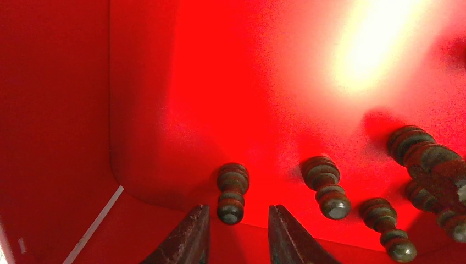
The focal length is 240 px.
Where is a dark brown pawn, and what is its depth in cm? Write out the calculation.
Pixel: (321, 173)
Edges: (311, 157), (343, 217)
Size in pixels = √((343 - 311)² + (217 - 157)²) = 68 px
Real size ≈ 2.9 cm
Distance from the camera = focal length × real size / size in pixels = 240 × 2.9 / 68 = 10.2 cm
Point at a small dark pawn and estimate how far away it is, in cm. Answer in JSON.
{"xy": [233, 174], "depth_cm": 11.0}
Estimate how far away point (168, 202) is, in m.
0.127
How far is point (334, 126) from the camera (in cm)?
10.3
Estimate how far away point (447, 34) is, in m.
0.084
